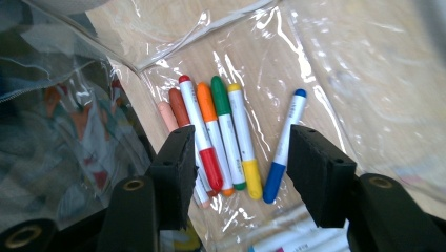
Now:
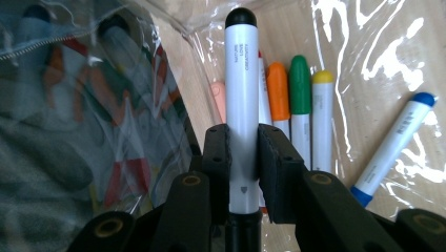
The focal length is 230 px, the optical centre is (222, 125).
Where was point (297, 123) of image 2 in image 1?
[222, 121]
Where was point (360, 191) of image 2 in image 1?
[277, 164]
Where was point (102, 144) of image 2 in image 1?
[75, 166]
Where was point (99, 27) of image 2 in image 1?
[69, 78]
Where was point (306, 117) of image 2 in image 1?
[228, 116]
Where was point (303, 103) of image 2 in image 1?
[223, 106]
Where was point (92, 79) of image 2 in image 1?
[64, 117]
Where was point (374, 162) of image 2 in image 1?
[281, 140]
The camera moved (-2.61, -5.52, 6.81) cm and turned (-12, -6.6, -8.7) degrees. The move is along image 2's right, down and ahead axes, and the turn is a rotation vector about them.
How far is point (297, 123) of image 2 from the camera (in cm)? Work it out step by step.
Match in image 1: (222, 121)
Lens distortion: small
Corrected for the turn = (222, 121) rotated by (12, 6.6, 8.7) degrees = (253, 74)
Parallax in y = 74 - 123 = -49 px
Pixels from centre = 74 - 125 = -51 px
Depth = (focal length * move down - pixels from centre * move ahead) / parallax = (230 * (-5.52) - (-51) * 6.81) / (-49) = (-1269.6 - (-347.31)) / (-49) = -922.29 / (-49) = 18.8 cm
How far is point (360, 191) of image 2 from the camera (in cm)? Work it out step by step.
Match in image 1: (277, 164)
Lens distortion: small
Corrected for the turn = (277, 164) rotated by (12, 6.6, 8.7) degrees = (302, 126)
Parallax in y = 126 - 191 = -65 px
Pixels from centre = 126 - 125 = 1 px
Depth = (focal length * move down - pixels from centre * move ahead) / parallax = (230 * (-5.52) - 1 * 6.81) / (-65) = (-1269.6 - 6.81) / (-65) = -1276.41 / (-65) = 19.6 cm
